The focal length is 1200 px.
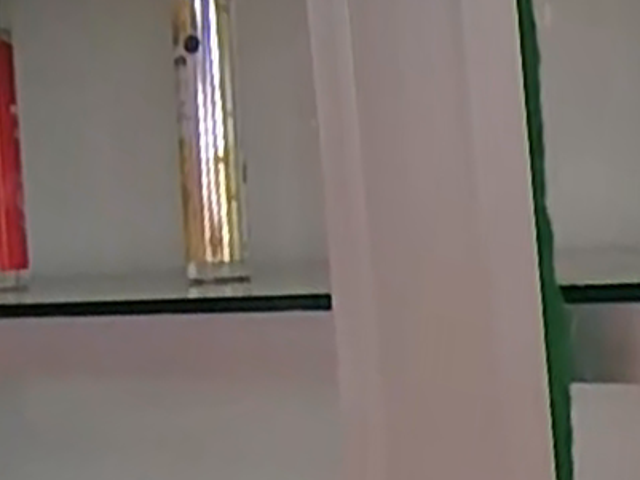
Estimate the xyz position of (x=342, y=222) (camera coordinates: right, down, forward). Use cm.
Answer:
(0.6, -0.4, 30.6)

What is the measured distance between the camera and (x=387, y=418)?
0.306 m

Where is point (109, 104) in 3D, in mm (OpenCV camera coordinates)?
(-170, -109, 968)

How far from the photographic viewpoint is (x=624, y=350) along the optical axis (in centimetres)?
53.3

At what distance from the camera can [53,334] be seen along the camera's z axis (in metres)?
1.096

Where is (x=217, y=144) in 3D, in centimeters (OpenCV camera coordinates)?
(-4.4, -4.2, 52.2)

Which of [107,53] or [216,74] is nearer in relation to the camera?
[216,74]

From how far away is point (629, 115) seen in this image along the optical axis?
1.676ft

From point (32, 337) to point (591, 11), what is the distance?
70.9 cm

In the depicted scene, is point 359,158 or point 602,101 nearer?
point 359,158

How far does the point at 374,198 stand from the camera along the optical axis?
0.300m

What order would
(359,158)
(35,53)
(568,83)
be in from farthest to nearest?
(35,53), (568,83), (359,158)

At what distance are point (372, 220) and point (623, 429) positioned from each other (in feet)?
0.919

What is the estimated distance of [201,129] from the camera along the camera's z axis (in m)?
0.518

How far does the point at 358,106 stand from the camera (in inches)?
11.87

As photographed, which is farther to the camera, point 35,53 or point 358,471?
point 35,53

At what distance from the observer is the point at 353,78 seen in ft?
0.988

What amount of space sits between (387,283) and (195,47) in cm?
24.3

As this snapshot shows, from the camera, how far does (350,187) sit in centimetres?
30.5

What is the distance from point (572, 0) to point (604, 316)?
0.453ft

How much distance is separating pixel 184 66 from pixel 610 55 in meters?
0.181

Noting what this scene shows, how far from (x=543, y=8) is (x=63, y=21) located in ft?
1.739

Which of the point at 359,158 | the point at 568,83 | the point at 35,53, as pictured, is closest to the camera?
the point at 359,158
